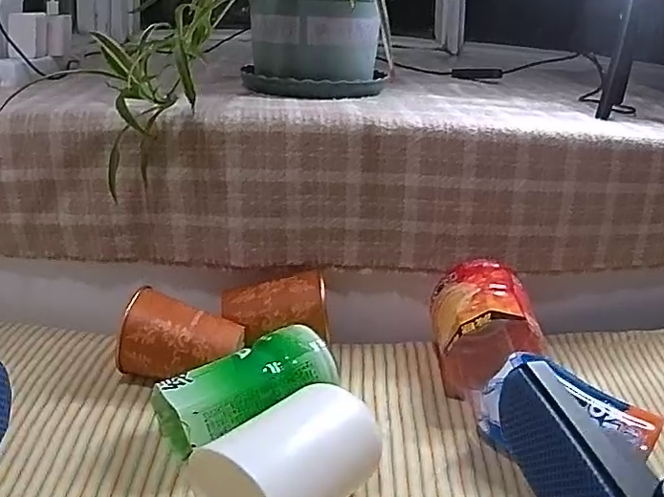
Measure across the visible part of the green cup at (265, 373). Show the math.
True span ~ 12.0 cm
Edge pixels: (160, 428), (325, 343)
Span in the image = sqrt((325 - 160)**2 + (428 - 343)**2) = 186 px
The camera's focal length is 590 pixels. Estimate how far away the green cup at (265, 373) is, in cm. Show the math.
Depth = focal length * true span / span in the image = 590 * 12.0 / 186 = 38.1 cm
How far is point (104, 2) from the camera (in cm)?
110.1
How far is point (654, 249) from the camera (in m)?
0.468
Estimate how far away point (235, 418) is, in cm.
34.1
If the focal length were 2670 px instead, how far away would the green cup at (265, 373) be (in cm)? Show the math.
Depth = focal length * true span / span in the image = 2670 * 12.0 / 186 = 172.3 cm
